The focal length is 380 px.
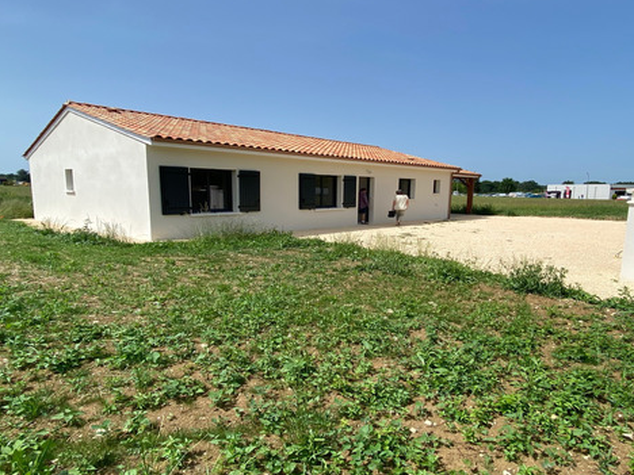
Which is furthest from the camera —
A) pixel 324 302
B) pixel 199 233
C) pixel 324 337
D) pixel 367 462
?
pixel 199 233

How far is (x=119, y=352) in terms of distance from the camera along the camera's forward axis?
3.52 m

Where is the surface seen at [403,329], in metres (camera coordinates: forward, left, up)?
(4.05, -0.95, -0.99)

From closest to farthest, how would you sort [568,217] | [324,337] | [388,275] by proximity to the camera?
1. [324,337]
2. [388,275]
3. [568,217]

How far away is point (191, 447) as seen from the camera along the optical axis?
2350mm

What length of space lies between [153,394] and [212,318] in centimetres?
153

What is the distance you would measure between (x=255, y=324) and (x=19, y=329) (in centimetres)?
223

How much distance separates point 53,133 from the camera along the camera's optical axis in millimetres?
13994

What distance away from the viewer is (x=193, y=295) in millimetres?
5259

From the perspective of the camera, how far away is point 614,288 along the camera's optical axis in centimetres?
603

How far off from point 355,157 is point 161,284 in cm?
977

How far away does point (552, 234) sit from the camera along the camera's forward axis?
1305 centimetres

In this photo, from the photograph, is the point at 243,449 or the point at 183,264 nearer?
the point at 243,449

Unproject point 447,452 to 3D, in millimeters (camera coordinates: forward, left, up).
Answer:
(2260, -800, -1292)

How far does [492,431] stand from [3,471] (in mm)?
2758

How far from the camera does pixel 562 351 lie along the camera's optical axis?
3.48m

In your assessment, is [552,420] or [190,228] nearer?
[552,420]

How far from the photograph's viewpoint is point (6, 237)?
32.7 feet

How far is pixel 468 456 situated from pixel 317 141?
634 inches

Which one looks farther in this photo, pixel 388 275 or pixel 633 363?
pixel 388 275

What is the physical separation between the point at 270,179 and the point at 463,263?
6.85 m

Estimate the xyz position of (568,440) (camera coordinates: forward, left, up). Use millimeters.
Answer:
(2272, -1580, -1267)

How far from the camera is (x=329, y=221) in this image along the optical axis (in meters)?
14.3
